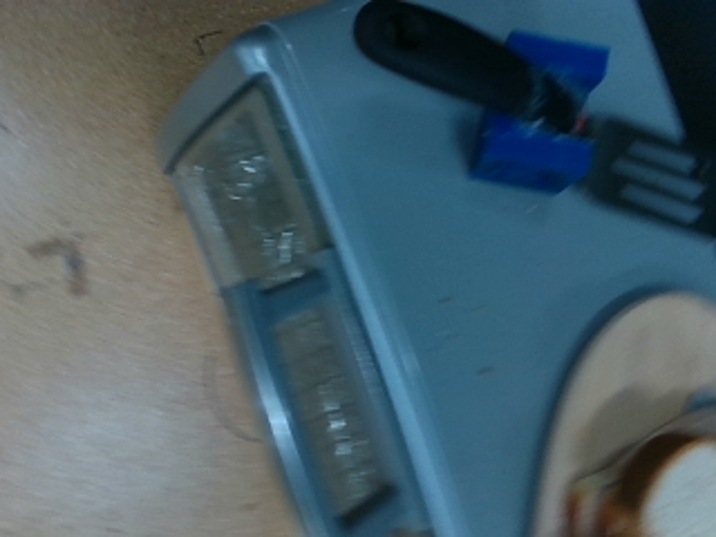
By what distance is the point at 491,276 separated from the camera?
30.6 cm

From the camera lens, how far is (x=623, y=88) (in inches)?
13.03

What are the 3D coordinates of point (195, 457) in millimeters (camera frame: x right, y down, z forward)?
(-126, 140, 501)

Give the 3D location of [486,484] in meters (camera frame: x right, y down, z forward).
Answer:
(0.052, 0.096, 0.301)

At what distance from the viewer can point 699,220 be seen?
0.34 metres

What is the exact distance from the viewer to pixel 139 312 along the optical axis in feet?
1.61

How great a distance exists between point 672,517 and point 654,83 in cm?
20.1

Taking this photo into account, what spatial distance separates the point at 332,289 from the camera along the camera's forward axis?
289 mm

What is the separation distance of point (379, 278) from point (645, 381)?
13.1cm

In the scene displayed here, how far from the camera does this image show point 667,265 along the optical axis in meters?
0.34

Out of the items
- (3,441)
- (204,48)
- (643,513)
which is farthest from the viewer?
(204,48)

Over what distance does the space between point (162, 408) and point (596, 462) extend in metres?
0.32

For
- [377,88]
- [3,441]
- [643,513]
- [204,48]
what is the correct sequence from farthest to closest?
[204,48]
[3,441]
[377,88]
[643,513]

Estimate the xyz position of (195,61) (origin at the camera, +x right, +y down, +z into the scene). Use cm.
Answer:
(-12.8, -15.1, 50.9)

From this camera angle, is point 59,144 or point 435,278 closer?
point 435,278

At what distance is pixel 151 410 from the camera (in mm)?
492

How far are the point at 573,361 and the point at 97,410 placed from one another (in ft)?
1.09

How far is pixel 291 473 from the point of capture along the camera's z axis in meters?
0.27

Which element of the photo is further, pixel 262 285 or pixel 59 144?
pixel 59 144

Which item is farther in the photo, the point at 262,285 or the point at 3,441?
the point at 3,441

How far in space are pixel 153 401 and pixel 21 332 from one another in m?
0.10

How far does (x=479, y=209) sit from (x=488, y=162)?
0.03m

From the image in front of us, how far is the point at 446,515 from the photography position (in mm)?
295
